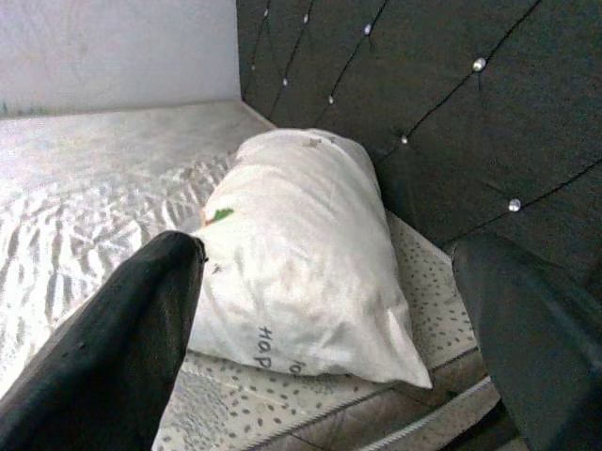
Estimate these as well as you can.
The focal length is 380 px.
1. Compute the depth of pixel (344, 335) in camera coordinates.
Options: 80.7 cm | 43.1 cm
43.1 cm
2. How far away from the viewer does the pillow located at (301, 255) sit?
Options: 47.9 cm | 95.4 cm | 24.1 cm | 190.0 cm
47.9 cm
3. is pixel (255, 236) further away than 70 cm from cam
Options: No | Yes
No
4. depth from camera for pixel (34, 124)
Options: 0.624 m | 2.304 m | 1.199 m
1.199 m
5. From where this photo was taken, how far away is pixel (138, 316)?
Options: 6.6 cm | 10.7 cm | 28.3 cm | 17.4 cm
6.6 cm
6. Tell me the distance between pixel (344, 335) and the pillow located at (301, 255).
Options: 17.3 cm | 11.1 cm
11.1 cm
